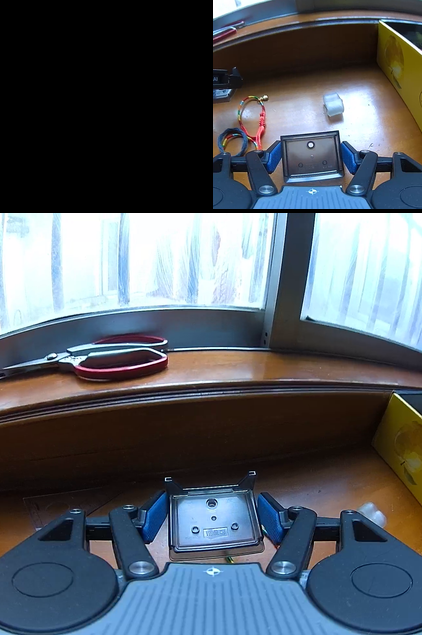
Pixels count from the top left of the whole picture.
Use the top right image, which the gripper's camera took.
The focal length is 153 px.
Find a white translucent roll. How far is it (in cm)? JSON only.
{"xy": [333, 104], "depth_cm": 20.7}
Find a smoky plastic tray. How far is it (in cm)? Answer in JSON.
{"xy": [312, 159], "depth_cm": 12.6}
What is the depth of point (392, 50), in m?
0.210
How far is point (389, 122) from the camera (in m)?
0.195
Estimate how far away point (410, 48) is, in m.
0.159
